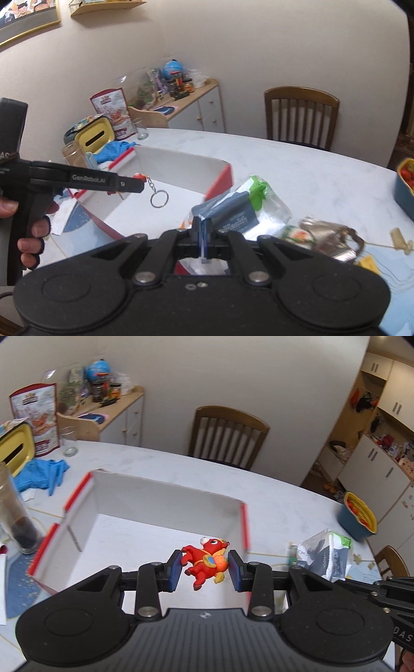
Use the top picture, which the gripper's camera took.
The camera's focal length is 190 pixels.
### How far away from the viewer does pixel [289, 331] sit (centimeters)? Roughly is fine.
Approximately 3 cm.

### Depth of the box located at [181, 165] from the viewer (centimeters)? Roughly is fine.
Approximately 43 cm.

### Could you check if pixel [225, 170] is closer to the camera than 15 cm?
No.

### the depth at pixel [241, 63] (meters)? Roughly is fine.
Approximately 1.02 m.

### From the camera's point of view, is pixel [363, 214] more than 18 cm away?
Yes.

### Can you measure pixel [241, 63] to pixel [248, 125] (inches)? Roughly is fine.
Approximately 17 in.

